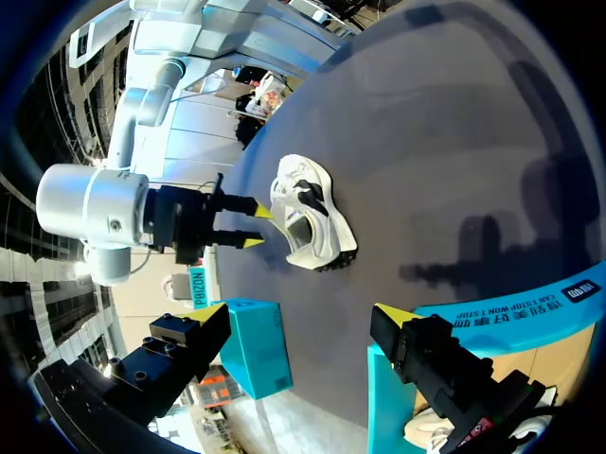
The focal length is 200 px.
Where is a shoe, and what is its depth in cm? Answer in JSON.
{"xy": [316, 231], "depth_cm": 33.2}
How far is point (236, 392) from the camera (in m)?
3.161
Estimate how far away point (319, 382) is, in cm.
42.0
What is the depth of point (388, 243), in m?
0.310
